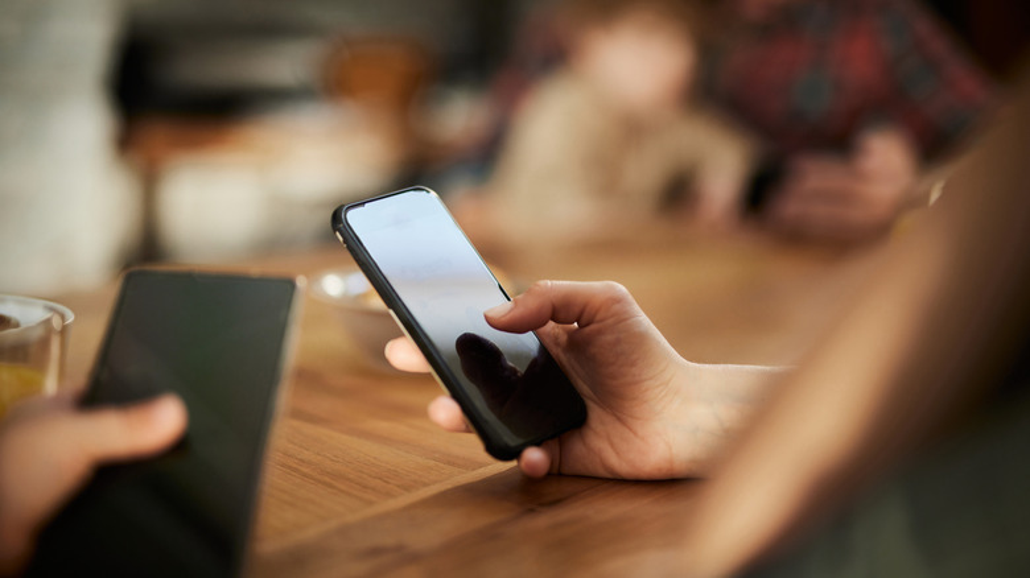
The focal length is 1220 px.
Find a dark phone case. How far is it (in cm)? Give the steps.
Pixel: (425, 345)
Edges: (338, 207), (523, 448)
Apparent size = sqrt((523 - 338)^2 + (448 - 207)^2) = 304 px
Real size: about 14.2 cm
Distance = focal length * real size / apparent size = 1220 * 14.2 / 304 = 57.0 cm
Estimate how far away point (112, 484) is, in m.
0.47
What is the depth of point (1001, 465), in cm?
41.8
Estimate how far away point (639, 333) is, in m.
0.60
